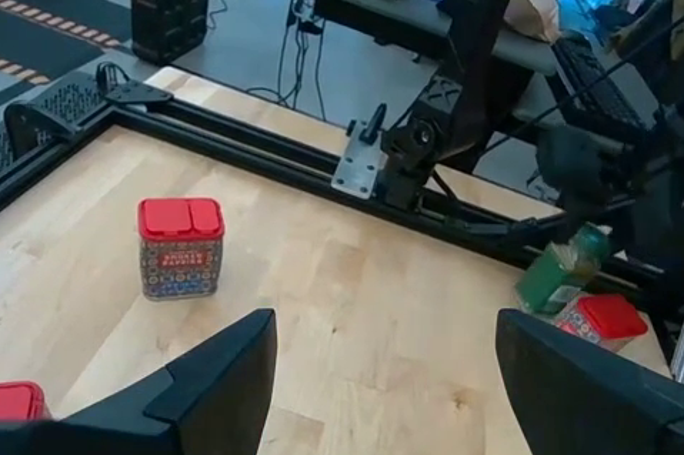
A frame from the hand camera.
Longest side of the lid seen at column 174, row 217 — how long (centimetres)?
approx. 6.3 centimetres
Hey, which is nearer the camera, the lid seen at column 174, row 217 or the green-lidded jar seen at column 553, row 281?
the lid
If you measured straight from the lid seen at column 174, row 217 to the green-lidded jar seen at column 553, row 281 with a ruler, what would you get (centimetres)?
approx. 36.5 centimetres
